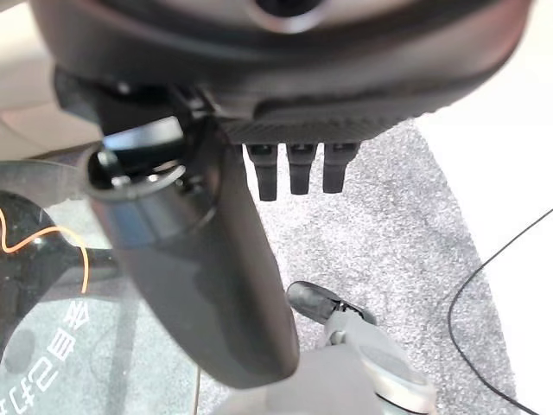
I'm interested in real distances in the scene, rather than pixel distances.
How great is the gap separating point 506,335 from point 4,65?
102.0 cm

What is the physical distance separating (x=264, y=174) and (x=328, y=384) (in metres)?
0.134

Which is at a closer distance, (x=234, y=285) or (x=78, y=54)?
(x=78, y=54)

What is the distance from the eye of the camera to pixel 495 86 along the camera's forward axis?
625mm

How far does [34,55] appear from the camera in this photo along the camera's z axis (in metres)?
0.436

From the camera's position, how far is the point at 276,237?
1.930 ft

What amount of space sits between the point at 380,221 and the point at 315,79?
0.565 metres

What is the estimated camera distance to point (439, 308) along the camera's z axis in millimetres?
505

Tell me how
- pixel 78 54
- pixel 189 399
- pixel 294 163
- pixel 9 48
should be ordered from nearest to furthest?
pixel 78 54 → pixel 294 163 → pixel 9 48 → pixel 189 399

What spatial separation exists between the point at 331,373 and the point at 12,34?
0.638 metres

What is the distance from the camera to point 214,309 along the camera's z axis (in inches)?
2.74

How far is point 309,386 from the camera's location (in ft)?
0.497

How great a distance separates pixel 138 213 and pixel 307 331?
0.534 m

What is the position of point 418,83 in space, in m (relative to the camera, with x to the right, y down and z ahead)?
(0.028, -0.026, 0.051)

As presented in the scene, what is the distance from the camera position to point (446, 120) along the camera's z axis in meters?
0.622

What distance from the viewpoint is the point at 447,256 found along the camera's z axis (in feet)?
1.742

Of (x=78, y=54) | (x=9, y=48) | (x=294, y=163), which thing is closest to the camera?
(x=78, y=54)

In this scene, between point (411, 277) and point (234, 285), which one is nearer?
point (234, 285)

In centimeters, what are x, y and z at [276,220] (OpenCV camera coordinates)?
(0.2, 1.2, 59.9)

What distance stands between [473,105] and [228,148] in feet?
2.548

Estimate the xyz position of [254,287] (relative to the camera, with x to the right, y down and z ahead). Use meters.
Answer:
(-0.006, 0.021, 0.075)

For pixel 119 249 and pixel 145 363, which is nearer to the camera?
pixel 119 249

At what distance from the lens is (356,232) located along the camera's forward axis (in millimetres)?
570
